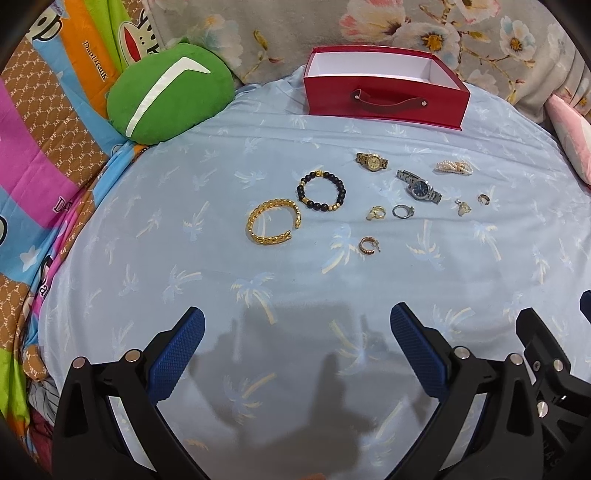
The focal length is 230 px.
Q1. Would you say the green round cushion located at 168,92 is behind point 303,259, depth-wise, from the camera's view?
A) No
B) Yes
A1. B

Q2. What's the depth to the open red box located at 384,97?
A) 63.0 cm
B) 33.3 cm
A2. B

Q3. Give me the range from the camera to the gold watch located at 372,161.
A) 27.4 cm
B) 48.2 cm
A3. A

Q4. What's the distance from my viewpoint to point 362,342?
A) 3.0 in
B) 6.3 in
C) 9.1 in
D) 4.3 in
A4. B

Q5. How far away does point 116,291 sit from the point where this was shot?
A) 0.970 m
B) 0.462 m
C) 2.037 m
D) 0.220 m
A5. D

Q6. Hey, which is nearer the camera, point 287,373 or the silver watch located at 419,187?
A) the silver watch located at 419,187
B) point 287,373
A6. B

